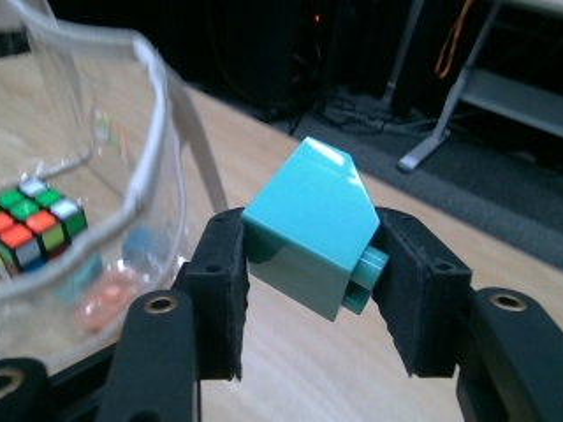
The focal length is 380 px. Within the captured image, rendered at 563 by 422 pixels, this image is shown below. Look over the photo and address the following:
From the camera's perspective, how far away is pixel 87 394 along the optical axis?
0.060 meters

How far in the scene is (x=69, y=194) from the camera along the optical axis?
0.371 m

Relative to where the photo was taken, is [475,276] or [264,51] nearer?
[475,276]

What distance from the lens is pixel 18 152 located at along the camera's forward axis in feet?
1.350

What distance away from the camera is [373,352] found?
11.45 inches

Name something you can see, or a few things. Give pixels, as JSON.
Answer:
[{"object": "teal block", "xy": [310, 225]}]

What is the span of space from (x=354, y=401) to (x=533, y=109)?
1.802m

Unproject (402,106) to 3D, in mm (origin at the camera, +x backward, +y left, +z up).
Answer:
(-2054, -644, 561)

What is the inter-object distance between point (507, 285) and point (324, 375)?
0.210 m

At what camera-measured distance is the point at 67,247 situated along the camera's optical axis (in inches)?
11.12

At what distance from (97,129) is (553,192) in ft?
6.356

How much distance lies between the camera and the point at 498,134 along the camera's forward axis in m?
1.937

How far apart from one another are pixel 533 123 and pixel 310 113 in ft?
3.268

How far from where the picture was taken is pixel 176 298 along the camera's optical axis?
0.067m

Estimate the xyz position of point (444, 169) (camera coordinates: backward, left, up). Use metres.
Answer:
(-1.753, -0.742, 0.189)

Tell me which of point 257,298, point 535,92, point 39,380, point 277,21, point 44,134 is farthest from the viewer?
point 535,92

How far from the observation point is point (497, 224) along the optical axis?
4.958 ft

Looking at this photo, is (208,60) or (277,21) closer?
(277,21)
